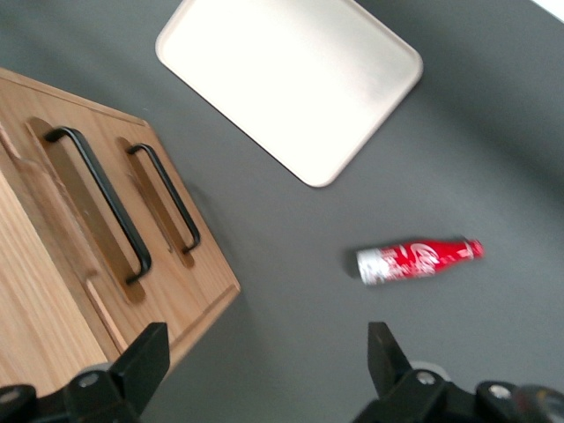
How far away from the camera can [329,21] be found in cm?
54.2

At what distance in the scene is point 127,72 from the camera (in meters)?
0.591

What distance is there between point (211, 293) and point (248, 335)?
160mm

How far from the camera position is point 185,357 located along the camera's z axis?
62.6cm

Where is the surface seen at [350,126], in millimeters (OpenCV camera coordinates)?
(105, -139, 552)

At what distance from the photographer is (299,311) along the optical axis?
0.590 metres

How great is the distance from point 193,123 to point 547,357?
70.0cm

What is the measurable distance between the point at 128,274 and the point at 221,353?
0.340 metres

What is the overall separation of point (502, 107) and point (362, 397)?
529 mm

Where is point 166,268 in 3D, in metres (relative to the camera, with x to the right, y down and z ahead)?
(-0.145, 0.068, 0.410)

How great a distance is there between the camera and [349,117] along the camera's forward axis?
0.552 m

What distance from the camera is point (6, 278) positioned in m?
0.275

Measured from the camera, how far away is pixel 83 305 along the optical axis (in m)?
0.276

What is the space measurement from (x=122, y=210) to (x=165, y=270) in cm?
9.2

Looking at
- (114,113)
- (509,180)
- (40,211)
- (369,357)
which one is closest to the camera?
(369,357)

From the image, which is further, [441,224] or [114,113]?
[441,224]

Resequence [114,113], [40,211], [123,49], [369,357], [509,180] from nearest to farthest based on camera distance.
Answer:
[369,357]
[40,211]
[114,113]
[509,180]
[123,49]

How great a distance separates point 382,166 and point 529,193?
0.750 feet

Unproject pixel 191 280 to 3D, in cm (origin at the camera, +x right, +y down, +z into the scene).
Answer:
(-12.6, 9.2, 45.4)

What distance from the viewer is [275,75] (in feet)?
1.837

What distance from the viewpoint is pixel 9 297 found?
0.276m

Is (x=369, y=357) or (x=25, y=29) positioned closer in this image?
(x=369, y=357)

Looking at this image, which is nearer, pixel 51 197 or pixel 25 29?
pixel 51 197
